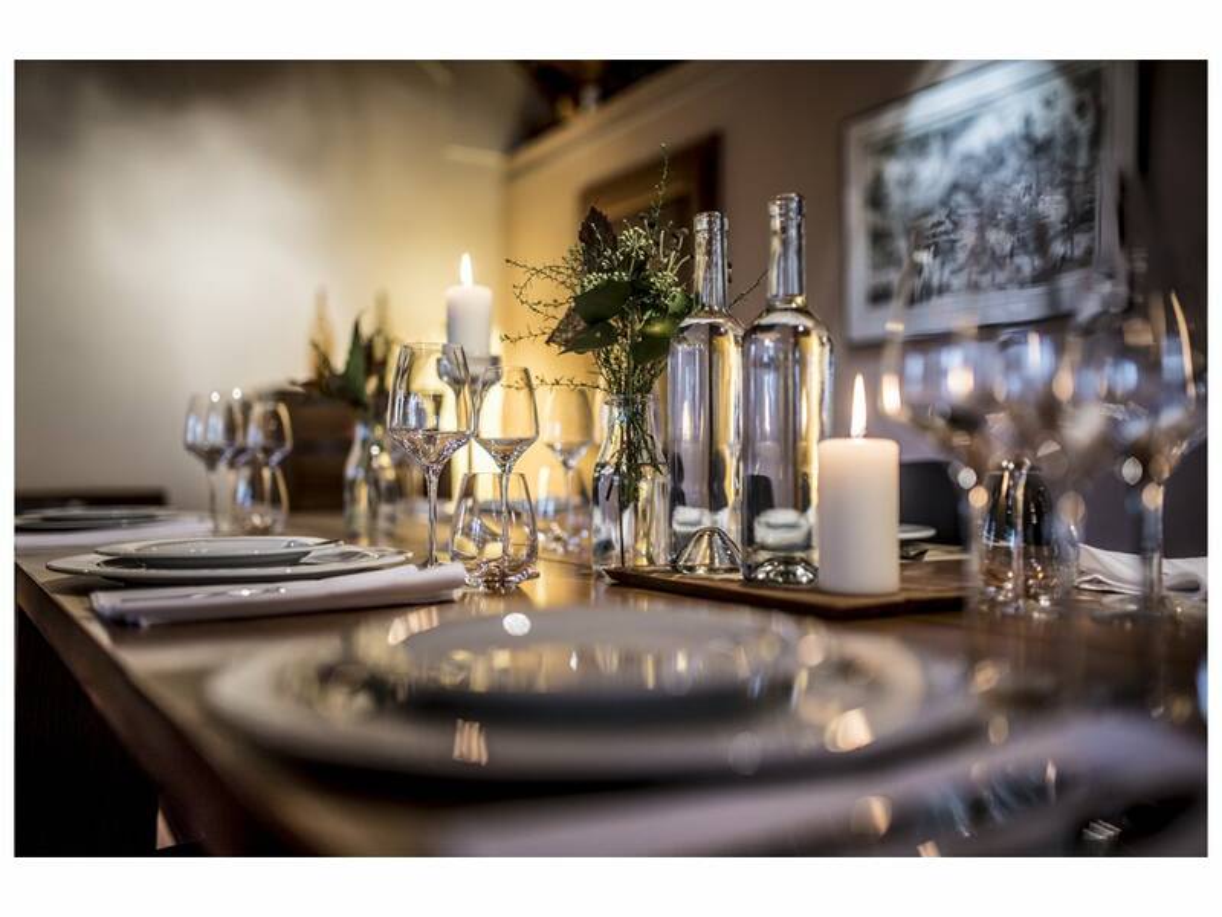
[INFO] the clear glass bottle near (782, 411) z distance from camera: 1.18 m
[INFO] grip width for the clear glass bottle near (782, 411): 0.06 m
[INFO] the clear glass bottle near (782, 411) measured length: 0.27 m
